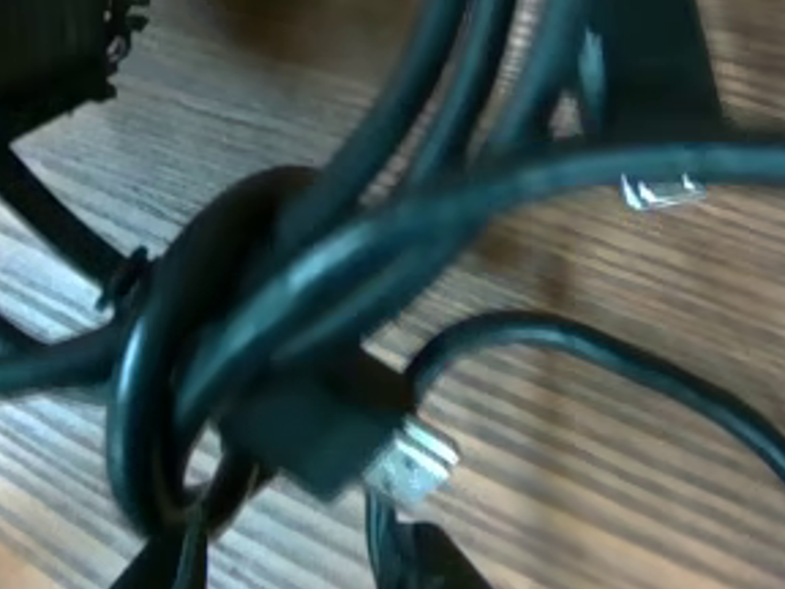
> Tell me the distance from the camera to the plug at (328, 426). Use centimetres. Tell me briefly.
Somewhere near 11.1cm.
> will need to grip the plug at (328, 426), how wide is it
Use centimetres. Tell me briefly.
Around 2.0cm, I'd say.
